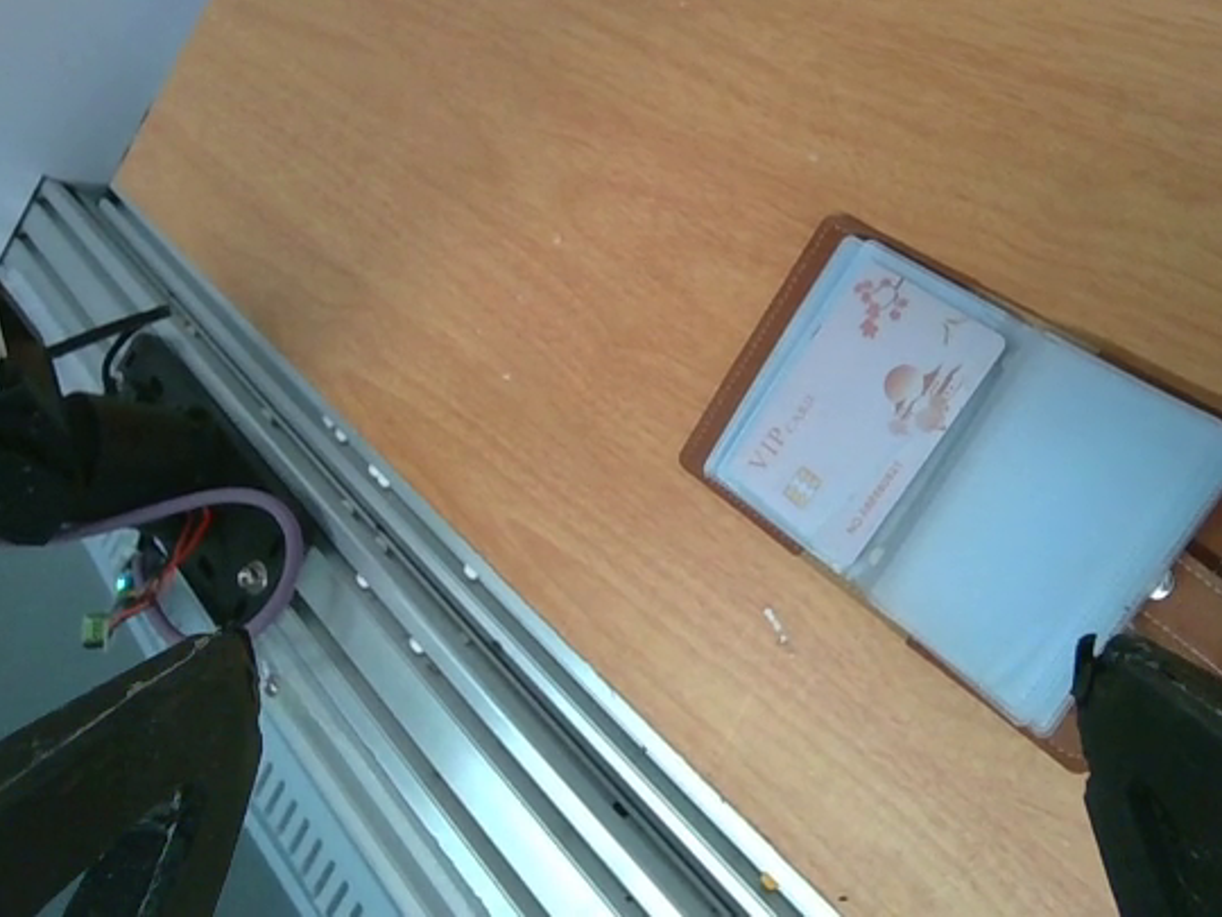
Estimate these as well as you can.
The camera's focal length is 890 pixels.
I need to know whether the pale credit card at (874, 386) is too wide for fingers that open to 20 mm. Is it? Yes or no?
yes
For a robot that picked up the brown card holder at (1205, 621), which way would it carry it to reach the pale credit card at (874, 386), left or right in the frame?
left
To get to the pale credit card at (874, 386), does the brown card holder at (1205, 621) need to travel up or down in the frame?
up
